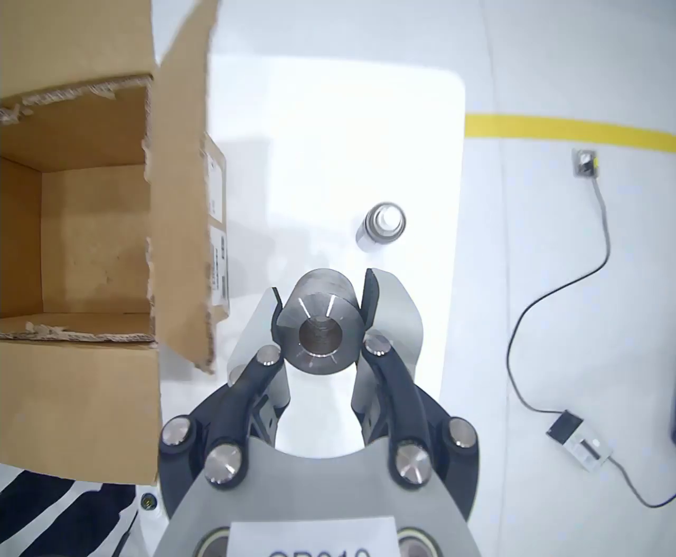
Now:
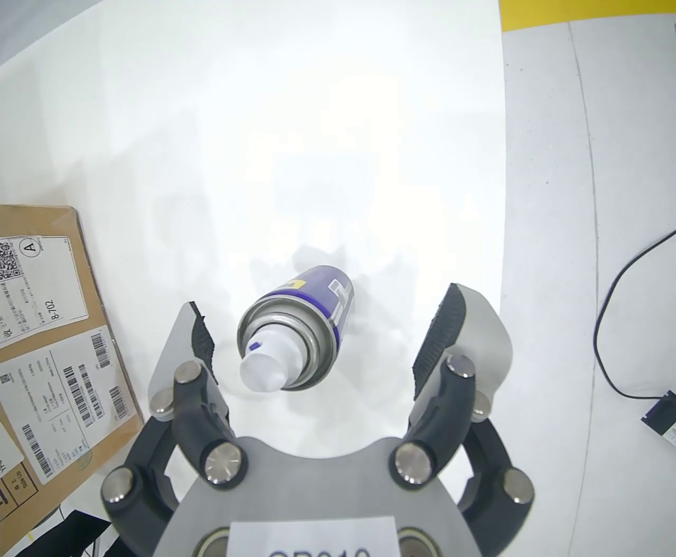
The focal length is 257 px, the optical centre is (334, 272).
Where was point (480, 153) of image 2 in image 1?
[446, 185]
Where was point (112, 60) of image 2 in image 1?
[276, 97]
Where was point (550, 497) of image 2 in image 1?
[477, 511]
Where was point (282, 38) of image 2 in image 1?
[369, 118]
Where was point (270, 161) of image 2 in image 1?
[353, 168]
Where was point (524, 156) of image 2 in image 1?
[461, 220]
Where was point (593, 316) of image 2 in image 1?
[506, 342]
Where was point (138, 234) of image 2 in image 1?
[265, 188]
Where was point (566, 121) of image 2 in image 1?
[490, 202]
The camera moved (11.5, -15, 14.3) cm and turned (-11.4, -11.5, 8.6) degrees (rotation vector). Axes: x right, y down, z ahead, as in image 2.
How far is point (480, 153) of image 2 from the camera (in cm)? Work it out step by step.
In image 1: (446, 185)
Lens distortion: small
With the camera's turn undone = (446, 185) rotated by (11.4, 11.5, -8.6) degrees = (509, 83)
Parallax in y = 83 − 153 = -70 px
Pixels from centre = 83 − 272 = -189 px
Depth = (focal length × move down − pixels from centre × move ahead) ÷ parallax = (257 × (-15) − (-189) × 14.3) ÷ (-70) = (-3855 − (-2702.7)) ÷ (-70) = -1152.3 ÷ (-70) = 16.5 cm
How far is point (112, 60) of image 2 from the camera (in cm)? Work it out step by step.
In image 1: (276, 97)
Lens distortion: too large to triangulate
Depth ≈ 18.1 cm
